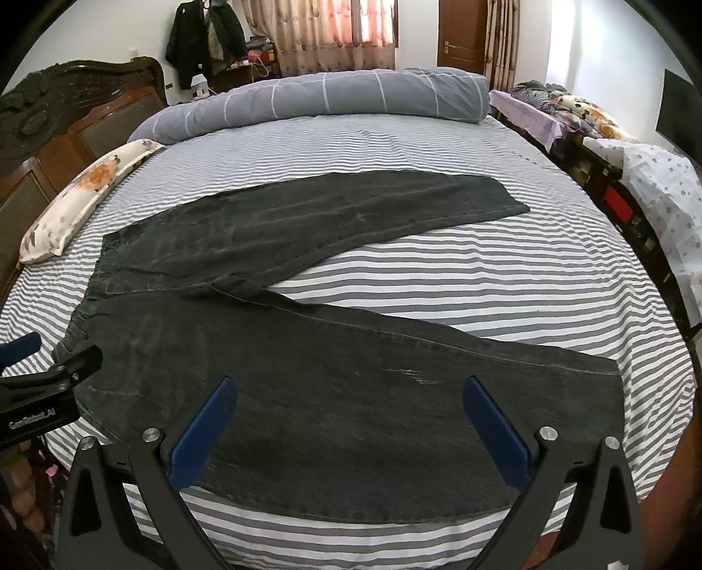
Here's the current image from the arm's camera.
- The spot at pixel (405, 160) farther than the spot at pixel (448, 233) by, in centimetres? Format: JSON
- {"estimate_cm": 15.3}
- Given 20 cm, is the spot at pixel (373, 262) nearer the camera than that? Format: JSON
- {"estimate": false}
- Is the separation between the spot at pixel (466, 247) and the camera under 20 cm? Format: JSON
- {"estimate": false}
